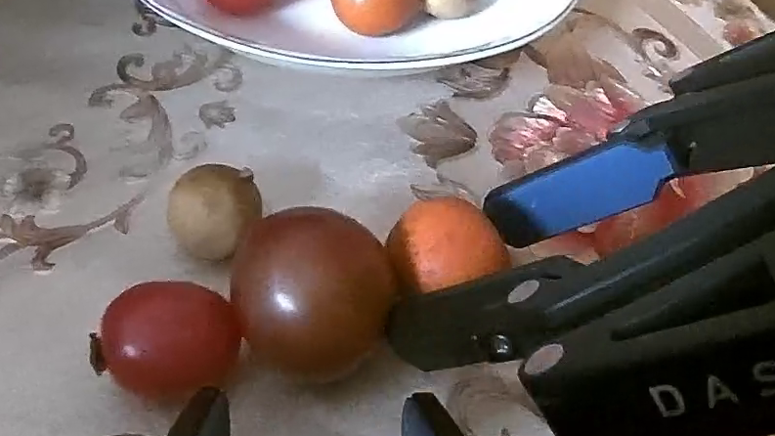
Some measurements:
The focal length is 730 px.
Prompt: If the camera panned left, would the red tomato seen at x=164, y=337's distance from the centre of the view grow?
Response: no

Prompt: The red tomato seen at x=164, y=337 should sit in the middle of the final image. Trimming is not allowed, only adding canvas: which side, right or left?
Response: left

